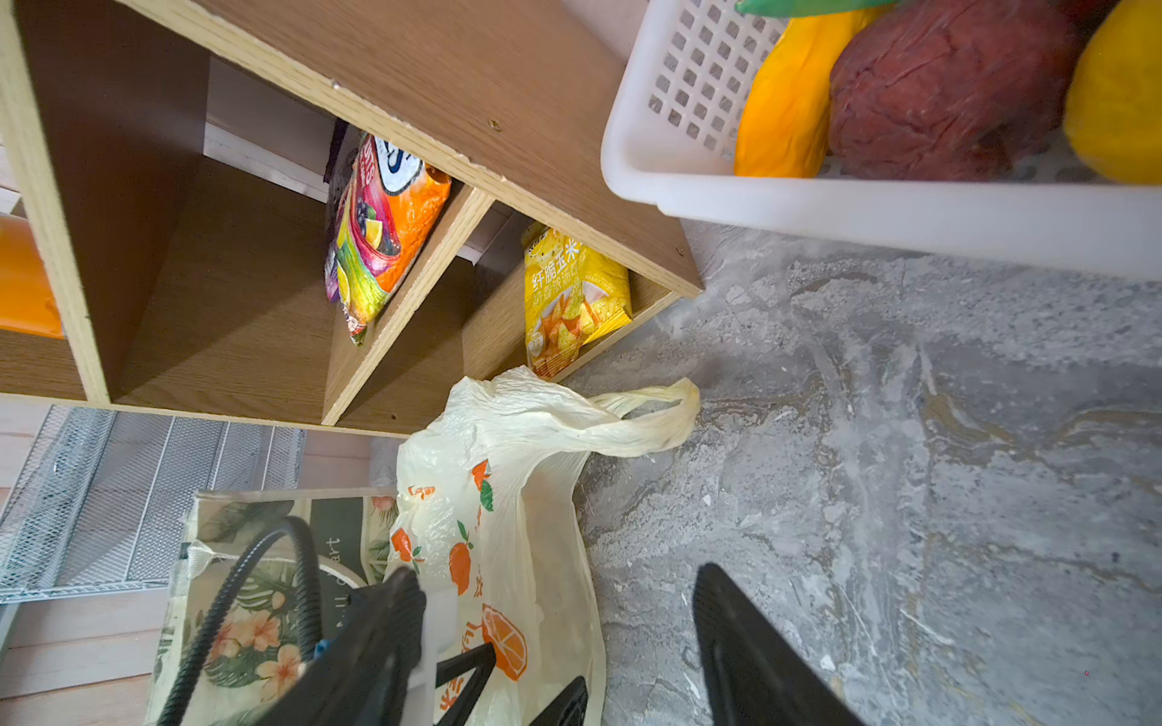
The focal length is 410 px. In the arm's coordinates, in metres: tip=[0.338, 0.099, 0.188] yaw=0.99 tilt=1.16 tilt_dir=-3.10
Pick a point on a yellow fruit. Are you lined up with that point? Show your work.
Yellow fruit: at (781, 147)
Spot straight below the gripper: (839, 553)
Gap right in the picture ~ 0.033 m, ignoring height (the point only appears left of the landing spot because of the viewpoint)
Gap up in the picture ~ 0.181 m
Picture right, in the arm's axes = (cos(yaw), sin(yaw)) = (cos(0.99), sin(0.99)) = (0.549, 0.836)
Picture up, in the arm's axes = (-sin(yaw), cos(yaw)) = (-0.836, 0.549)
Move = gap right * picture right + gap up * picture up = 0.033 * (0.549, 0.836) + 0.181 * (-0.836, 0.549) = (-0.133, 0.127) m
Goal = tip + move = (0.338, 0.099) + (-0.133, 0.127) = (0.205, 0.226) m
Distance to move = sqrt((-0.133)**2 + 0.127**2) = 0.184 m
Lined up (within 0.02 m)? 0.184 >= 0.02, so no
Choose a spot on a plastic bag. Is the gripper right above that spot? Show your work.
Plastic bag: at (486, 533)
Spot straight below the gripper: (839, 553)
Gap right in the picture ~ -0.210 m
Gap up in the picture ~ 0.007 m
Picture right, in the arm's axes = (cos(yaw), sin(yaw)) = (cos(0.99), sin(0.99)) = (0.549, 0.836)
Picture up, in the arm's axes = (-sin(yaw), cos(yaw)) = (-0.836, 0.549)
Move = gap right * picture right + gap up * picture up = -0.210 * (0.549, 0.836) + 0.007 * (-0.836, 0.549) = (-0.121, -0.172) m
Goal = tip + move = (0.338, 0.099) + (-0.121, -0.172) = (0.217, -0.073) m
Distance to move = sqrt((-0.121)**2 + (-0.172)**2) = 0.210 m
Lined up (within 0.02 m)? 0.210 >= 0.02, so no
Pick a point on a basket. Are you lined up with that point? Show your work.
Basket: at (922, 215)
Spot straight below the gripper: (839, 553)
Gap right in the picture ~ 0.076 m
Gap up in the picture ~ 0.085 m
Picture right, in the arm's axes = (cos(yaw), sin(yaw)) = (cos(0.99), sin(0.99)) = (0.549, 0.836)
Picture up, in the arm's axes = (-sin(yaw), cos(yaw)) = (-0.836, 0.549)
Move = gap right * picture right + gap up * picture up = 0.076 * (0.549, 0.836) + 0.085 * (-0.836, 0.549) = (-0.029, 0.110) m
Goal = tip + move = (0.338, 0.099) + (-0.029, 0.110) = (0.309, 0.209) m
Distance to move = sqrt((-0.029)**2 + 0.110**2) = 0.114 m
Lined up (within 0.02 m)? 0.114 >= 0.02, so no
